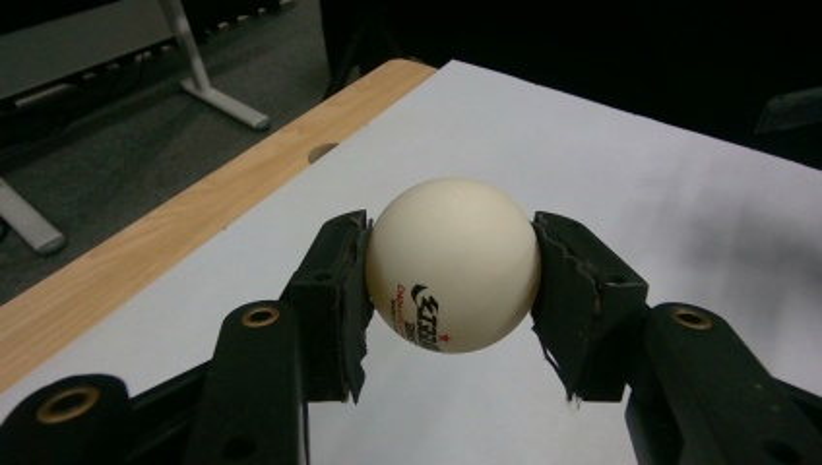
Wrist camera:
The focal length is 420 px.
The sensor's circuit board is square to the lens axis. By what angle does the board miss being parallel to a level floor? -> ~40°.
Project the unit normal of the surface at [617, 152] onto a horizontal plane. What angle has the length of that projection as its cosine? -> ~84°.
